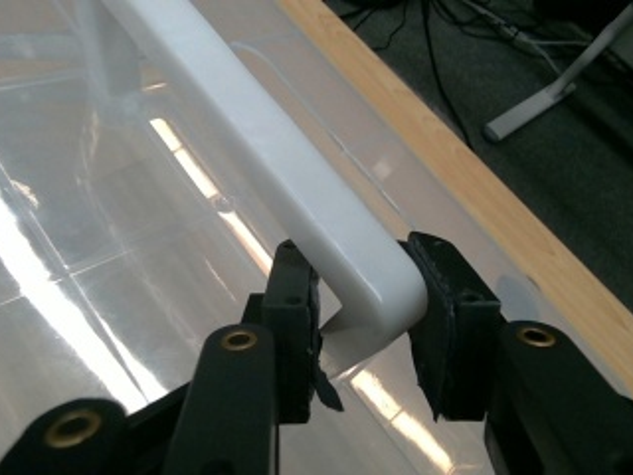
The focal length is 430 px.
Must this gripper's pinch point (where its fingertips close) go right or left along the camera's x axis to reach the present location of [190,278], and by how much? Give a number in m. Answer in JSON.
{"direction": "left", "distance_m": 0.100}

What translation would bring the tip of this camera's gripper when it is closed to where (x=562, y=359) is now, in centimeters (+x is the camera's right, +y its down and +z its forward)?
(2.5, 1.2, -4.9)

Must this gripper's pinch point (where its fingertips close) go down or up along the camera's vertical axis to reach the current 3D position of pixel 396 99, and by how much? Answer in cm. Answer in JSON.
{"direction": "up", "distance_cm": 14.8}

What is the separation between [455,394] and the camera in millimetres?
77

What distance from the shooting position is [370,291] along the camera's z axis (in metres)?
0.084

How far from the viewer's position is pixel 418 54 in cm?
149.5

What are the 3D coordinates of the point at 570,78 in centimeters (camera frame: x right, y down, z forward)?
(86.8, -54.4, 143.6)

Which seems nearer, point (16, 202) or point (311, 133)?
point (16, 202)

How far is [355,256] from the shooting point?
86 mm

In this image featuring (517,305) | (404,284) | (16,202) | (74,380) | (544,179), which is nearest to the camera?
(404,284)

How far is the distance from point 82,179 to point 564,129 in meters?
1.613

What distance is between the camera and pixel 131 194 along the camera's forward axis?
32.2cm

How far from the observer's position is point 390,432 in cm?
30.0

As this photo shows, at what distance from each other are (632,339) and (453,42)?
1448mm

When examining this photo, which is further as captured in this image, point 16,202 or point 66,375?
point 16,202

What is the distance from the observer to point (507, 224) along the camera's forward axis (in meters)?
0.405

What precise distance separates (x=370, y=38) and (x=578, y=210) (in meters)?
0.895

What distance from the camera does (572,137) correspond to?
1.483m

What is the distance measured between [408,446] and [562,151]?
1.456 metres

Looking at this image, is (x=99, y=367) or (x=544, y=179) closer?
(x=99, y=367)

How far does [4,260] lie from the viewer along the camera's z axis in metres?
0.284

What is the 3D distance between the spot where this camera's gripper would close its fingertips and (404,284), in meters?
0.028

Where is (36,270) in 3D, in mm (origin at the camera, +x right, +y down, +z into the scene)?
(-184, 21, 286)

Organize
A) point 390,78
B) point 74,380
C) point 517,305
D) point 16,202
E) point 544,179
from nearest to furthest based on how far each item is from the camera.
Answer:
point 74,380
point 16,202
point 517,305
point 390,78
point 544,179

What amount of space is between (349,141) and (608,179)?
1.422 m

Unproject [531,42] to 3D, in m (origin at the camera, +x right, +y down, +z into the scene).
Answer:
(0.839, -0.762, 1.648)

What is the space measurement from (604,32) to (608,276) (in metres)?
0.748
